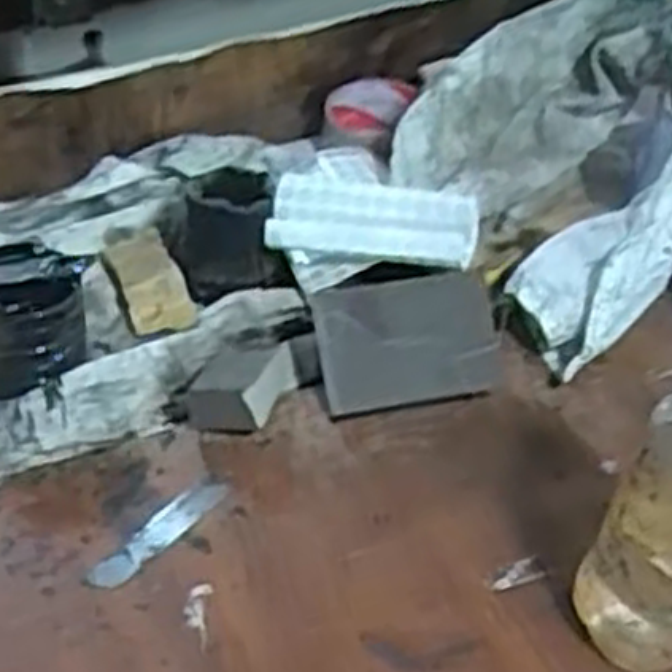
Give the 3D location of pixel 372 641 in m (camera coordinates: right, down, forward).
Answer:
(0.018, 0.150, 0.578)

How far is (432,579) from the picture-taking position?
60.7cm

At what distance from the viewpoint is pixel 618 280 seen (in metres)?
0.710

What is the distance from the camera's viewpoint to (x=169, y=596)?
591 millimetres

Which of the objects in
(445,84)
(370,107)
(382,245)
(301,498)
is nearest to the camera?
(301,498)

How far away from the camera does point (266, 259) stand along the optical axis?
742 millimetres

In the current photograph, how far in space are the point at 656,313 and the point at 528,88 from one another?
17.6 centimetres

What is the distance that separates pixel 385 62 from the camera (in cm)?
89.3

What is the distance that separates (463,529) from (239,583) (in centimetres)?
12.5

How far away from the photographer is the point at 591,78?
800 mm

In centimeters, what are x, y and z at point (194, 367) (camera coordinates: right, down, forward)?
(-8.5, 1.9, 71.6)

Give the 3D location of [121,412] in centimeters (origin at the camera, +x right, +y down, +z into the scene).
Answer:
(-12.4, 4.4, 68.4)

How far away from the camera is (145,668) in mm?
558

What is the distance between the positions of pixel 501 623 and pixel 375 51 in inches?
17.67

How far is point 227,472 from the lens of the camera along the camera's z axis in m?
0.651

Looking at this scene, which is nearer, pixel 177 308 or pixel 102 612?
pixel 102 612

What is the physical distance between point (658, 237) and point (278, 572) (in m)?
0.298

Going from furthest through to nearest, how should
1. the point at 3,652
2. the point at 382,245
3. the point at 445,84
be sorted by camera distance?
the point at 445,84 → the point at 382,245 → the point at 3,652

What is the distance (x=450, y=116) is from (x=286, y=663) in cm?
39.3

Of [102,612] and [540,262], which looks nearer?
[102,612]

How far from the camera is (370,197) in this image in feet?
2.382

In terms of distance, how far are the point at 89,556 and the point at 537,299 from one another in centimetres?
30.7

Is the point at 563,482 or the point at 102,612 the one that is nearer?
the point at 102,612
